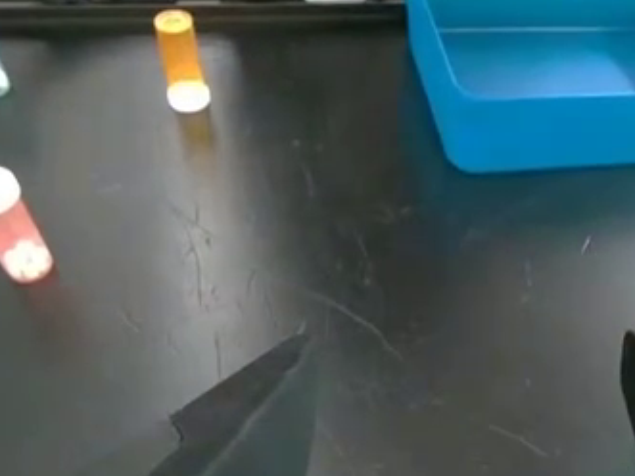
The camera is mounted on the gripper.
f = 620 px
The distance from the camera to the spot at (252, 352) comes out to 33 cm.
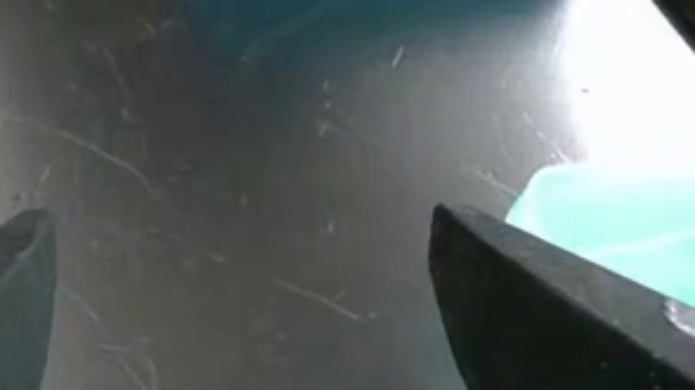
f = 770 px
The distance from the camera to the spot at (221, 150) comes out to 33 cm.
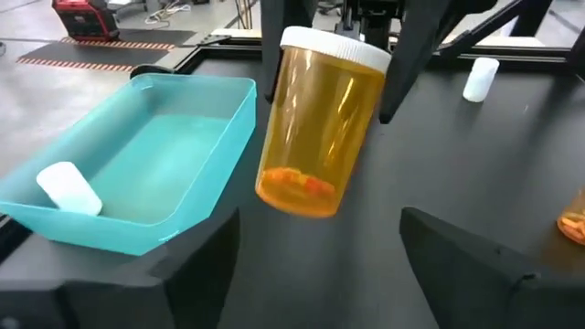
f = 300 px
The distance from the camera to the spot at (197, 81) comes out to 42 cm.
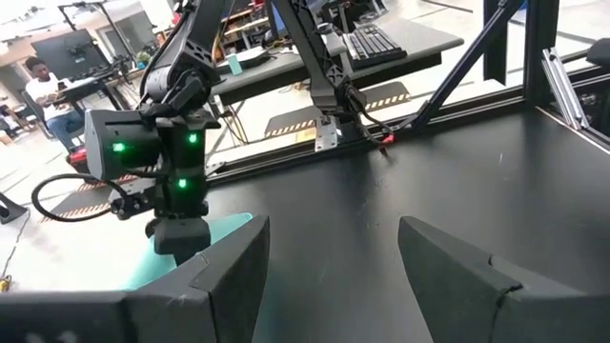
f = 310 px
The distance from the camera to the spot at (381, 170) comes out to 57 cm.
